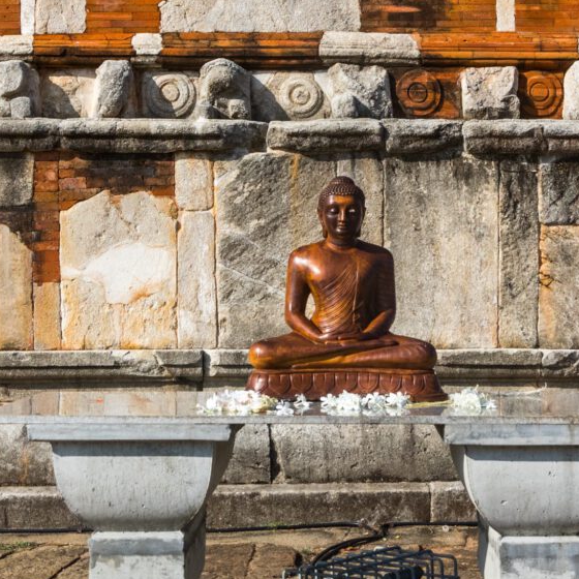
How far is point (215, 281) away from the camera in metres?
6.97

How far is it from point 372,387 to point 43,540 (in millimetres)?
2707

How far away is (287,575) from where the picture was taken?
5.44 metres

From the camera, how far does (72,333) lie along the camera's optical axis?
7.05 m

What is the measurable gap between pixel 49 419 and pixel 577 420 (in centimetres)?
178

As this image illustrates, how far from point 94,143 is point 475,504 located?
4.06 meters

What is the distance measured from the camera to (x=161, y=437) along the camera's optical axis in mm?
3781

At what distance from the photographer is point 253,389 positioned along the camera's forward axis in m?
4.68

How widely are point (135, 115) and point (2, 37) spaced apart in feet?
3.53

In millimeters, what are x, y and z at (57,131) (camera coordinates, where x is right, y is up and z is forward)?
(-1449, 990, 6955)

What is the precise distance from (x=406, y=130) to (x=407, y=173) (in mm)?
274

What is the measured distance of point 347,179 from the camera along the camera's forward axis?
4912mm

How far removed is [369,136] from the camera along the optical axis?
686 centimetres

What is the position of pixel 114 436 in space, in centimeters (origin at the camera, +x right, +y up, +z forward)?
(-59, -49, 379)

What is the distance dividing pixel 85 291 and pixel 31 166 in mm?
854

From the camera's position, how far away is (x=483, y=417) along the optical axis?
3.78 m

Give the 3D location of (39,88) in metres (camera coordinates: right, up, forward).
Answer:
(-1.65, 1.34, 7.36)

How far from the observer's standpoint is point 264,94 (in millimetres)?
7310
